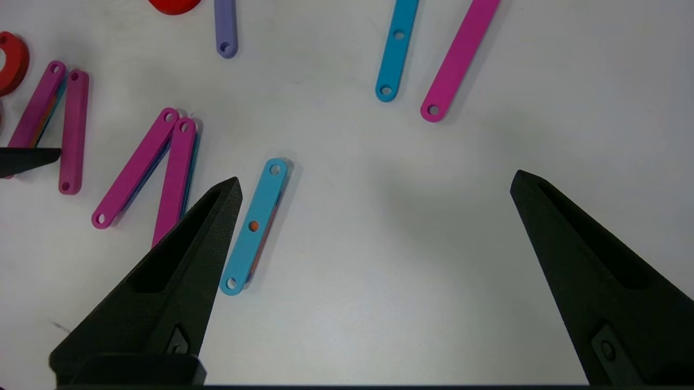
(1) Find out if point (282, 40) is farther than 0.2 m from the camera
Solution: Yes
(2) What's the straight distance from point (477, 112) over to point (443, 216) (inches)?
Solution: 3.5 in
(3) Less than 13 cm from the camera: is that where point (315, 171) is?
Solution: No
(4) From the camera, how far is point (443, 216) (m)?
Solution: 0.278 m
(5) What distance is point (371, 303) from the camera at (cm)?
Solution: 27.8 cm
